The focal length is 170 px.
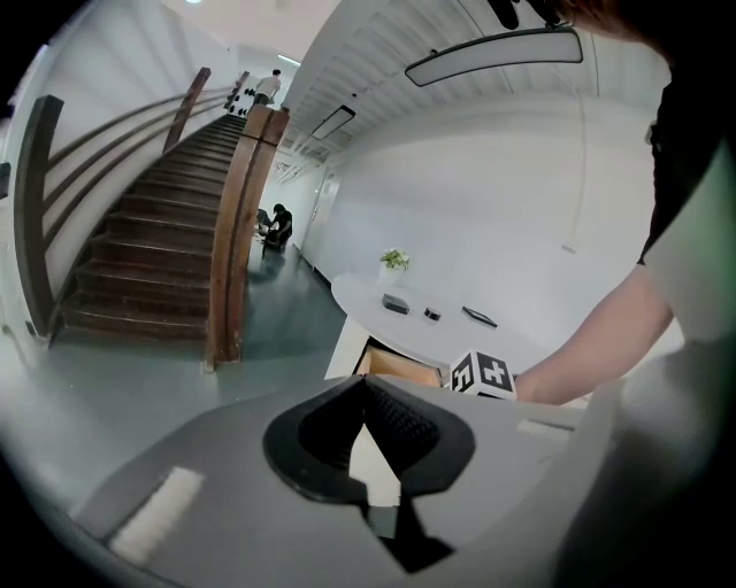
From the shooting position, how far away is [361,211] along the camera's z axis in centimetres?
210.8

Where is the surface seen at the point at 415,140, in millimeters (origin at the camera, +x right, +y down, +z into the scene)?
(546, -1641, 1486)

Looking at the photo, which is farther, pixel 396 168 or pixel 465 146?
pixel 396 168

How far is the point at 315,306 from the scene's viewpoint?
1.930 meters

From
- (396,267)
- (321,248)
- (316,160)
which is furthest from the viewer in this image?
(316,160)

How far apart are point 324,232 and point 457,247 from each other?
2316mm

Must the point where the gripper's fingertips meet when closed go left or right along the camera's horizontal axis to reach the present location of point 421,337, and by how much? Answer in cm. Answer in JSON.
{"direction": "right", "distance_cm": 11.2}

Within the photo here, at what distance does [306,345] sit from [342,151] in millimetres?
3552

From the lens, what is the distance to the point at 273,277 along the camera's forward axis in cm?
220.1

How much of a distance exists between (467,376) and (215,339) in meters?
1.100

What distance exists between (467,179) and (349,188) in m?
1.834

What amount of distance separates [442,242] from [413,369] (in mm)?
1108

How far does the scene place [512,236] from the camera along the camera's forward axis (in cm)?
86.6

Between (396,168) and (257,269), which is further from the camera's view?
(257,269)

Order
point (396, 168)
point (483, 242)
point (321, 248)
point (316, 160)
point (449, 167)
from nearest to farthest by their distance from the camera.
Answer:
1. point (483, 242)
2. point (449, 167)
3. point (396, 168)
4. point (321, 248)
5. point (316, 160)

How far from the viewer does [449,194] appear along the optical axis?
1.216 meters

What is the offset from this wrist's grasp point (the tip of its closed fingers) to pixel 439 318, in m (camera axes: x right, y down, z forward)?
(0.228, 0.031, 0.410)

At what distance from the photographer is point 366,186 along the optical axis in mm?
2094

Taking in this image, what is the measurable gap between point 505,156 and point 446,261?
916 mm

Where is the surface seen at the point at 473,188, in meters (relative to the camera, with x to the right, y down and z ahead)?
(0.803, -0.769, 1.059)

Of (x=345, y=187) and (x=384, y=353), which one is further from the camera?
(x=345, y=187)

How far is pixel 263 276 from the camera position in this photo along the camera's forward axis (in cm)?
212.2

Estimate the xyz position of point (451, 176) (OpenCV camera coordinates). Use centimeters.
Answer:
(71.2, -95.9, 119.4)

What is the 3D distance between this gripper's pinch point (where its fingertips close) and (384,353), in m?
0.362

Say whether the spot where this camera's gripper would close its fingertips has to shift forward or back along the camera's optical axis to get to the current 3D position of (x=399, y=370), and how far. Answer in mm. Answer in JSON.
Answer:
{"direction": "forward", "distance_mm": 346}

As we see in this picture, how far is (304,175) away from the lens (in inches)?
170.32

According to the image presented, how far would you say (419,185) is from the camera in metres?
1.447
